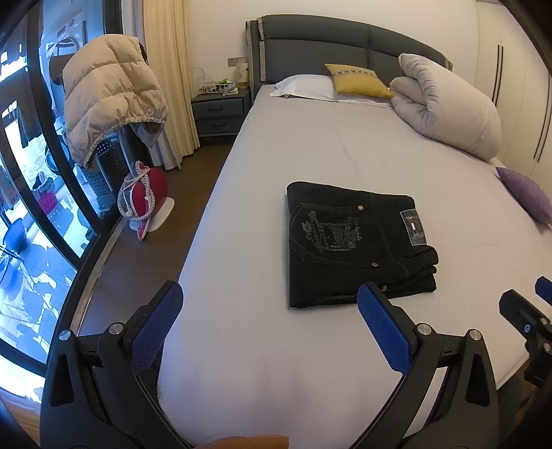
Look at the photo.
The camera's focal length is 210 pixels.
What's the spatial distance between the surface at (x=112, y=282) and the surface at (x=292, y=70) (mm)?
about 2090 millimetres
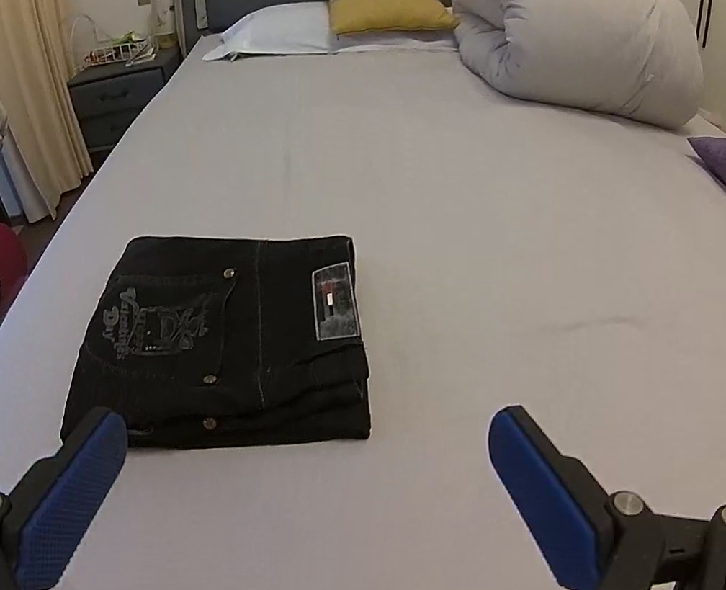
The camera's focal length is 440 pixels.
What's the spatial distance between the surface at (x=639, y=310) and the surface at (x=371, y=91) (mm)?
about 832 millimetres
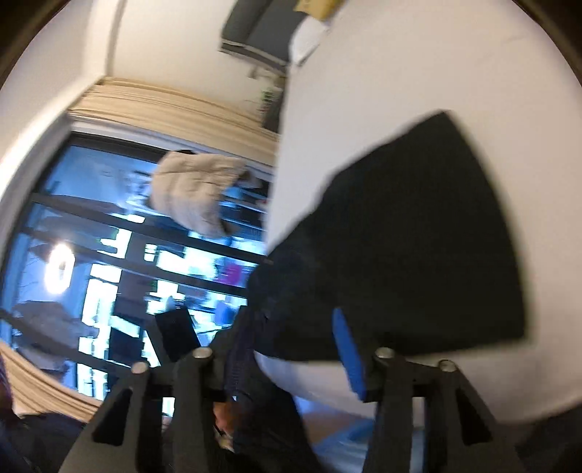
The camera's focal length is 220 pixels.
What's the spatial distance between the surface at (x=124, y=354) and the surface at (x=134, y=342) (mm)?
about 202 millimetres
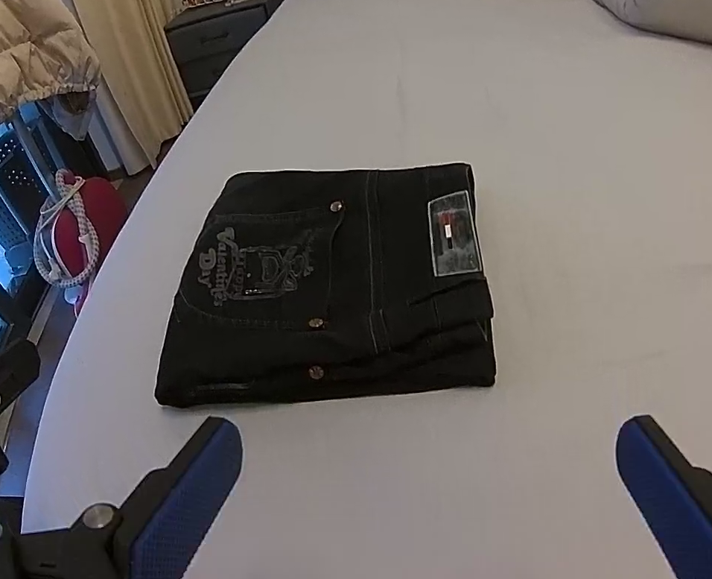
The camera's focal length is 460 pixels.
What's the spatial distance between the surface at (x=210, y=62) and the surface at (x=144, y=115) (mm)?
about 389 millimetres
